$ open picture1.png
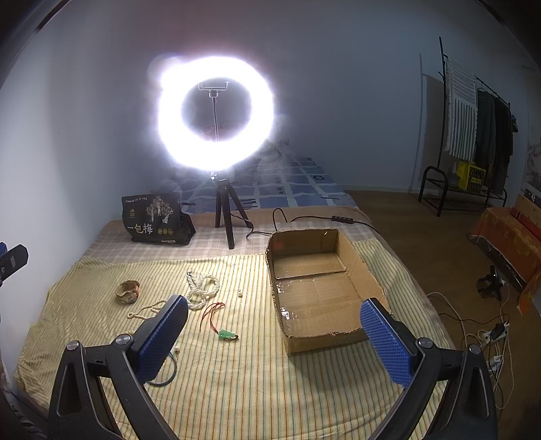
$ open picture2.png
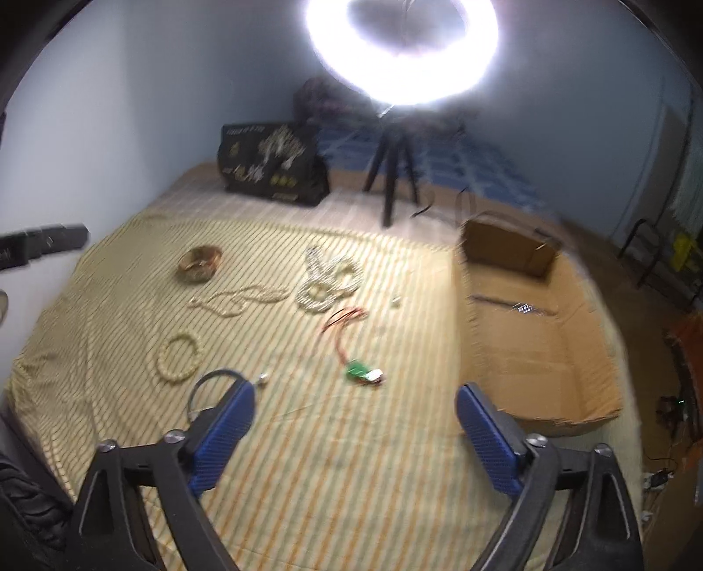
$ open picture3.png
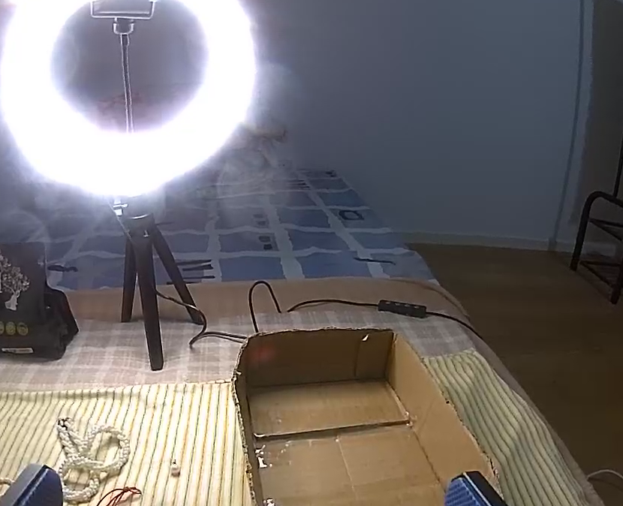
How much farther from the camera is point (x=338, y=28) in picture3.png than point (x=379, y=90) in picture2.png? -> 53.9 inches
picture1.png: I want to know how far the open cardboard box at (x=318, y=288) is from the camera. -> 15.6 inches
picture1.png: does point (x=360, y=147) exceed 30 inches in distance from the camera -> yep
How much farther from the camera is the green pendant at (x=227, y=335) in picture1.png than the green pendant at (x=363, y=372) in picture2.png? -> 2.8 inches
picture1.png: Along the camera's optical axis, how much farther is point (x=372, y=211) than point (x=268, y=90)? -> 43.9 inches
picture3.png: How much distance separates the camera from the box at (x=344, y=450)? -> 15.3 inches
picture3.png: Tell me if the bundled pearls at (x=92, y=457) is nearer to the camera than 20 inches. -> yep
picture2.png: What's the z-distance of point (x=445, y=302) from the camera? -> 12.0 inches
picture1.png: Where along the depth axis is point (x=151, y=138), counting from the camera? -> 37.6 inches
